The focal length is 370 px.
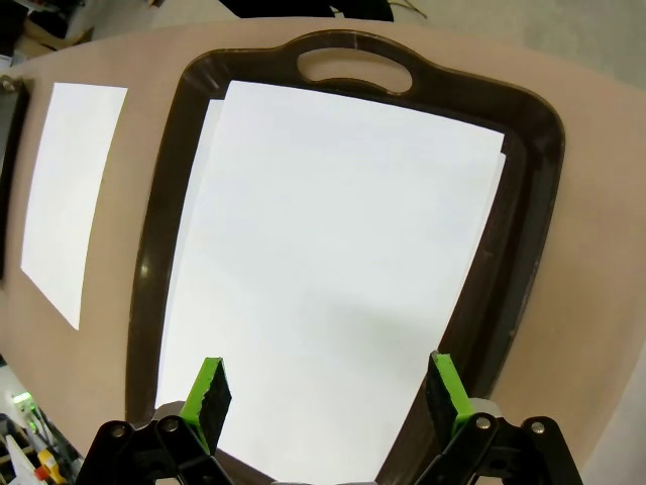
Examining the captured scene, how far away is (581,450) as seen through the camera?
0.619 ft

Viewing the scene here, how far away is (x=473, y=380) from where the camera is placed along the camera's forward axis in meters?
0.21

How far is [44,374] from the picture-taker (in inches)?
17.08

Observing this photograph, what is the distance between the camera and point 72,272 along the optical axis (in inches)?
14.80

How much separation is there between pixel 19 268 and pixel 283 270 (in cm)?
50.7

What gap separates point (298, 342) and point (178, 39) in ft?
1.02

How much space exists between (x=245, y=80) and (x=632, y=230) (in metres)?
0.31

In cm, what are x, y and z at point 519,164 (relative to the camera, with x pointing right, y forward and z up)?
(12.1, 20.4, 5.7)

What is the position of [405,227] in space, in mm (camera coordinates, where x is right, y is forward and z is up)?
(50, 232, 17)

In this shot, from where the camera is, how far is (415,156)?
0.747 ft

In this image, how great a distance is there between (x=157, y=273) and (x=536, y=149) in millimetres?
310

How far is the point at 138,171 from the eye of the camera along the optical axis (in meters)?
0.32

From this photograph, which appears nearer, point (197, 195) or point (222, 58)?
point (222, 58)

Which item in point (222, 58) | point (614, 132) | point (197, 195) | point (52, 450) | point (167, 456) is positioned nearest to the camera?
point (167, 456)

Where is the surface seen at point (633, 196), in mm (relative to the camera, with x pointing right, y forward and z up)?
(199, 175, 37)

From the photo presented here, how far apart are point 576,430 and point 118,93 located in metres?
0.53

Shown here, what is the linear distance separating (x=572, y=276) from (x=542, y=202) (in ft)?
0.17

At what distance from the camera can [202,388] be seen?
110mm

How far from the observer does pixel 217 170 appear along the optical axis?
0.925ft

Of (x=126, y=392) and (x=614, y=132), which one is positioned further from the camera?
(x=126, y=392)

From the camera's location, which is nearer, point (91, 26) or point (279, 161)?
point (279, 161)

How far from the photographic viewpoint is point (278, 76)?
0.844 feet

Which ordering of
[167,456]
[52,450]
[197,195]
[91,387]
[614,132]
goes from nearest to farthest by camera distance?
[167,456], [614,132], [197,195], [91,387], [52,450]
